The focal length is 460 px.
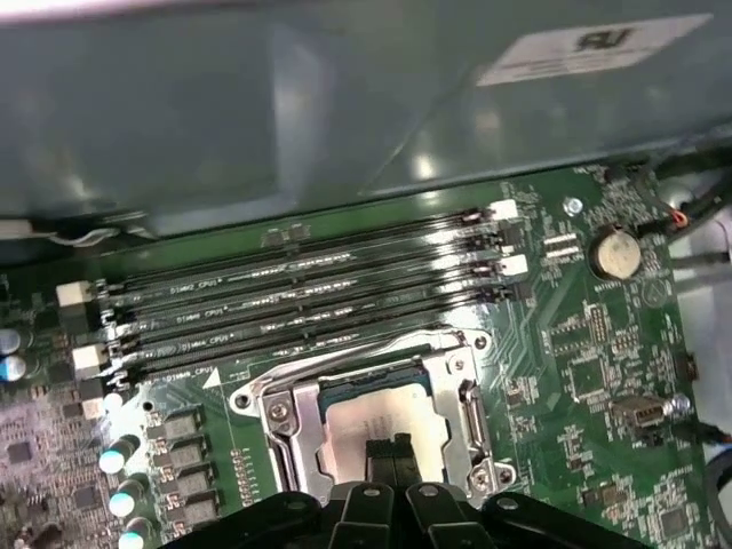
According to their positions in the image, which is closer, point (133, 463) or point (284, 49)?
point (284, 49)

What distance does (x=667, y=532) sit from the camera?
199mm

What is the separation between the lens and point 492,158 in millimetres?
141

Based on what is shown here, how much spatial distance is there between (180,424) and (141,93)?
0.126 meters

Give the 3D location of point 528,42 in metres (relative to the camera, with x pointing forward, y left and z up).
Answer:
(0.061, -0.023, 0.032)

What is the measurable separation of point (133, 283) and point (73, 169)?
8.0 cm

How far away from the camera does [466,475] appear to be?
17.4 centimetres

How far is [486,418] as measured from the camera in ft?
0.600

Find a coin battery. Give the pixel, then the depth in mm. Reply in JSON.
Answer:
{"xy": [617, 253], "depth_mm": 187}

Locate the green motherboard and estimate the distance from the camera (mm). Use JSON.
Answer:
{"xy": [595, 344], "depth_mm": 192}

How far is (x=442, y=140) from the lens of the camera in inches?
4.25

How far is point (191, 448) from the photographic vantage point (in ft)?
0.510

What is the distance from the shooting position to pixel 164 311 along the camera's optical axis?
159 millimetres

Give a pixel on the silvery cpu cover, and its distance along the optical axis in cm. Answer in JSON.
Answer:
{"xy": [471, 403], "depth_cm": 17.4}

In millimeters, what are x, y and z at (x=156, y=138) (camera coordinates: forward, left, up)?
(76, 35, 24)

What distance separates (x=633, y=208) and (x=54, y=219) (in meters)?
0.214

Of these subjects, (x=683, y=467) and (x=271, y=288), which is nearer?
(x=271, y=288)

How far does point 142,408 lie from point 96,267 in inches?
2.05

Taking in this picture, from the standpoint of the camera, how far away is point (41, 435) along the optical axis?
153 mm

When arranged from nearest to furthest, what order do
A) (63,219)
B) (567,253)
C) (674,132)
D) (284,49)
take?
(284,49) → (63,219) → (674,132) → (567,253)
